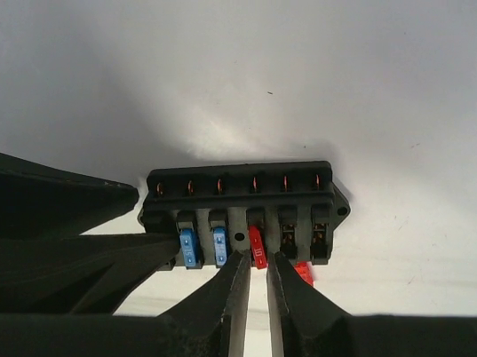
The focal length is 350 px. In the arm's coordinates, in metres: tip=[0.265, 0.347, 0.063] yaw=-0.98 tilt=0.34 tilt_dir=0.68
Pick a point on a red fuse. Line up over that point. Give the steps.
Red fuse: pixel (257, 246)
Spot straight below the gripper: (253, 236)
Gap right in the image ~ 0.002 m
Gap up in the image ~ -0.005 m
Image right, in the arm's axes = (cos(yaw), sin(yaw)) = (cos(-0.98), sin(-0.98)) = (0.557, -0.830)
Image up, in the arm's axes = (-sin(yaw), cos(yaw)) = (0.830, 0.557)
Move = gap right * image right + gap up * image up = 0.002 * (0.557, -0.830) + (-0.005) * (0.830, 0.557) = (-0.003, -0.004) m
Goal = tip + move = (0.265, 0.347) + (-0.003, -0.004) = (0.262, 0.343) m
Length of the move = sqrt((-0.003)**2 + (-0.004)**2) = 0.005 m
Lined up already (within 0.02 m)? 0.005 < 0.02, so yes
